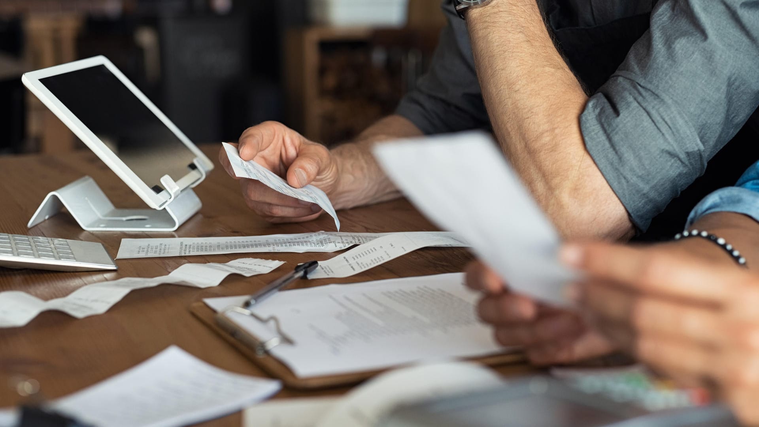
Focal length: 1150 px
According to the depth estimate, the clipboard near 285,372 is 81cm from the camera.
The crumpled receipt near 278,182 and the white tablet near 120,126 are 20cm apart.
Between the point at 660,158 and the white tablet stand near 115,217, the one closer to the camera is the point at 660,158.
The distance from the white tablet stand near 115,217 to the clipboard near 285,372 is 47cm.
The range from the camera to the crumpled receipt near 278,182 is 115cm.
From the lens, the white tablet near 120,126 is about 122cm away.
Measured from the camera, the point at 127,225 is 120cm away.
